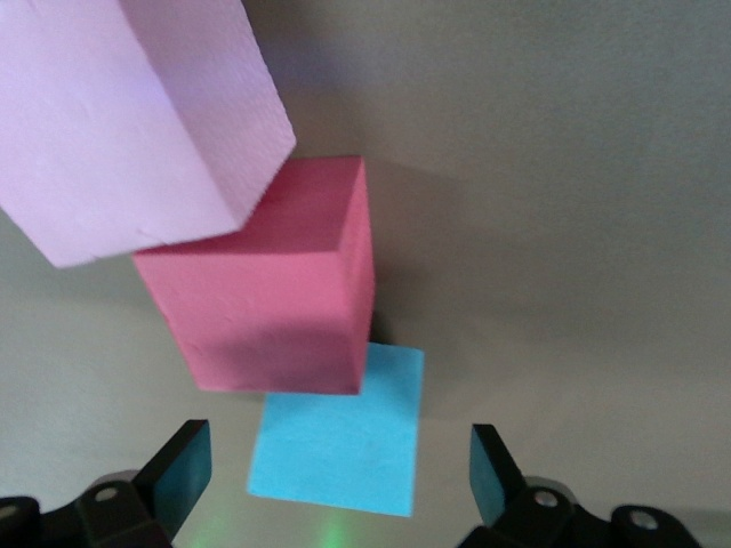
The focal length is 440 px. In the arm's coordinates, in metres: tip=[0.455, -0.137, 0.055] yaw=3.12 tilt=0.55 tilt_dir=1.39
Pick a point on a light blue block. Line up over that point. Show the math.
Light blue block: pixel (340, 438)
Where the gripper would land: (341, 446)
Error right in the image: about 0.000 m
Error up in the image: about 0.001 m
Image right, in the arm's axes = (cos(yaw), sin(yaw)) = (cos(3.12), sin(3.12)) = (-1.000, 0.022)
Image up, in the arm's axes = (-sin(yaw), cos(yaw)) = (-0.022, -1.000)
Move = error right * image right + error up * image up = 0.000 * (-1.000, 0.022) + 0.001 * (-0.022, -1.000) = (0.000, -0.001) m
New position = tip + move = (0.455, -0.137) + (0.000, -0.001) = (0.455, -0.138) m
Distance to move = sqrt(0.000^2 + (-0.001)^2) = 0.001 m
Already lined up (within 0.02 m)? 0.001 < 0.02, so yes
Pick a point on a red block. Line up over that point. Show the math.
Red block: pixel (268, 291)
Where the gripper would land: (341, 446)
Error right in the image: about -0.017 m
Error up in the image: about 0.072 m
Image right, in the arm's axes = (cos(yaw), sin(yaw)) = (cos(3.12), sin(3.12)) = (-1.000, 0.022)
Image up, in the arm's axes = (-sin(yaw), cos(yaw)) = (-0.022, -1.000)
Move = error right * image right + error up * image up = -0.017 * (-1.000, 0.022) + 0.072 * (-0.022, -1.000) = (0.015, -0.072) m
New position = tip + move = (0.455, -0.137) + (0.015, -0.072) = (0.470, -0.209) m
Distance to move = sqrt(0.015^2 + (-0.072)^2) = 0.074 m
Already lined up (within 0.02 m)? 0.074 >= 0.02, so no
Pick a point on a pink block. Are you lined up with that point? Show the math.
Pink block: pixel (127, 114)
Where the gripper would land: (341, 446)
Error right in the image: about -0.041 m
Error up in the image: about 0.120 m
Image right, in the arm's axes = (cos(yaw), sin(yaw)) = (cos(3.12), sin(3.12)) = (-1.000, 0.022)
Image up, in the arm's axes = (-sin(yaw), cos(yaw)) = (-0.022, -1.000)
Move = error right * image right + error up * image up = -0.041 * (-1.000, 0.022) + 0.120 * (-0.022, -1.000) = (0.038, -0.121) m
New position = tip + move = (0.455, -0.137) + (0.038, -0.121) = (0.493, -0.258) m
Distance to move = sqrt(0.038^2 + (-0.121)^2) = 0.127 m
Lined up (within 0.02 m)? 0.127 >= 0.02, so no
